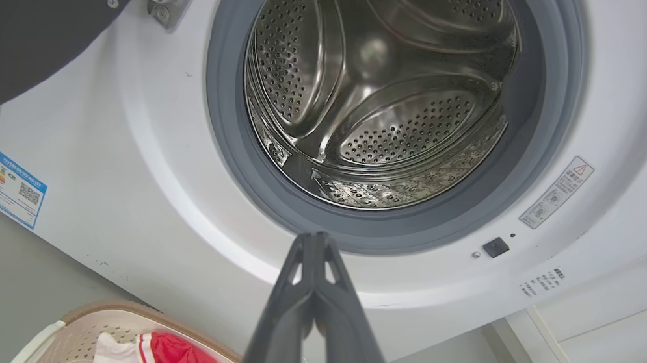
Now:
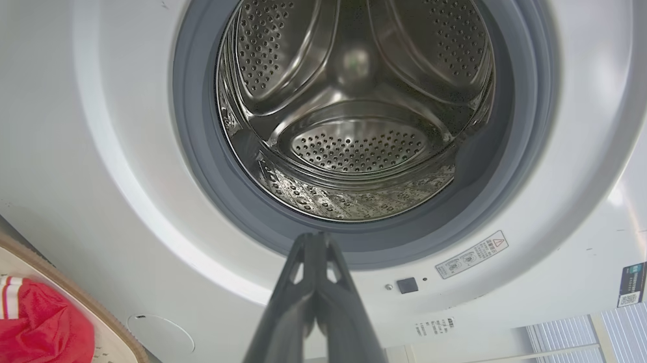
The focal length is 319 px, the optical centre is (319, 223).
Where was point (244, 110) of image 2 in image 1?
[288, 138]
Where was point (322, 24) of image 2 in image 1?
[330, 32]
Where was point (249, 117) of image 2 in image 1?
[294, 142]
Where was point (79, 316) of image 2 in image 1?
[202, 354]
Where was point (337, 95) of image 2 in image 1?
[367, 89]
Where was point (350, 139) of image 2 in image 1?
[395, 126]
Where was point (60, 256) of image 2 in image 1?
[177, 310]
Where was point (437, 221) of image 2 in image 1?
[502, 171]
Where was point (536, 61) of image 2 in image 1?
out of view
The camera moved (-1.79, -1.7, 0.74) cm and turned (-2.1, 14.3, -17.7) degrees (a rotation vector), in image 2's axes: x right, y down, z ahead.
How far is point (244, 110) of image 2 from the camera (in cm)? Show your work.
Same point in image 1: (288, 138)
Lens distortion: small
Without the rotation = (288, 138) rotated by (2.1, -14.3, 17.7) degrees = (236, 103)
Parallax in x = 236 - 244 = -8 px, too small to triangulate
Depth ~ 69.5 cm
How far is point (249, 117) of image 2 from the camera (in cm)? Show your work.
Same point in image 1: (294, 142)
Lens distortion: small
Without the rotation = (294, 142) rotated by (2.1, -14.3, 17.7) degrees = (241, 109)
Parallax in x = 241 - 249 = -8 px, too small to triangulate
Depth ~ 70.5 cm
